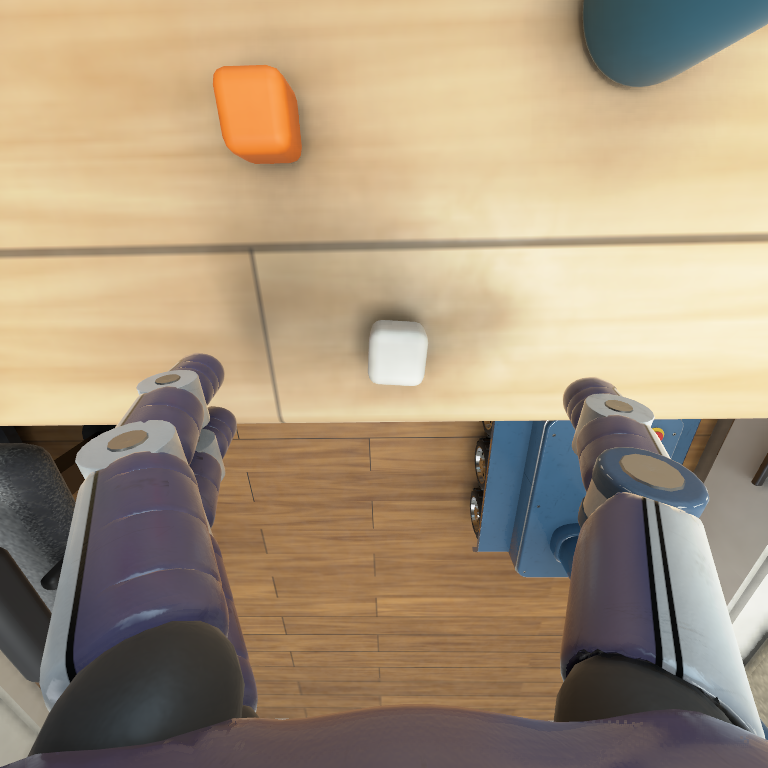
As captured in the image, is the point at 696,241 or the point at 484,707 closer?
the point at 696,241

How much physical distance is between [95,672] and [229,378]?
18.2 cm

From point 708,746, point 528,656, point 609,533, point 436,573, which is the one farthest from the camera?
point 528,656

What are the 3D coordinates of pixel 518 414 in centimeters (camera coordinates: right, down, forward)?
(8.6, 2.0, 20.8)

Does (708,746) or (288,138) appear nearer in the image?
(708,746)

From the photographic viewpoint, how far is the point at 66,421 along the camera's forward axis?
0.707ft

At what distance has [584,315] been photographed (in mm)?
182

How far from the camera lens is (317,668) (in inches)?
66.17

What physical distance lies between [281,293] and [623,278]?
0.606 ft

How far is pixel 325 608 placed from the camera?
1476 millimetres

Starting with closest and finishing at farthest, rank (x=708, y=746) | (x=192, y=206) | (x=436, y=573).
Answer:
(x=708, y=746), (x=192, y=206), (x=436, y=573)

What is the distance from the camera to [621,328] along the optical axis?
18.4cm

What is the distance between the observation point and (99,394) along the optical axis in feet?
0.676

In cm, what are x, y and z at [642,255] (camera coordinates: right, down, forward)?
(13.4, -6.7, 16.9)

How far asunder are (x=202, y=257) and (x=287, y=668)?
2199mm

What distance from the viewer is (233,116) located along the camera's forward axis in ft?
0.408

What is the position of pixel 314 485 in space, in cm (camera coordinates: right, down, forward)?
(-25.3, 37.0, 118.2)

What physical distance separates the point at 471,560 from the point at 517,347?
1395mm

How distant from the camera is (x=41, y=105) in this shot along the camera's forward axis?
14.6 centimetres

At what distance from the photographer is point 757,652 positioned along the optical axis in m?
1.041

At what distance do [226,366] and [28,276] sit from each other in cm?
11.1

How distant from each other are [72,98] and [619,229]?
263 millimetres

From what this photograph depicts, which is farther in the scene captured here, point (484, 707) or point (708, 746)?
point (484, 707)
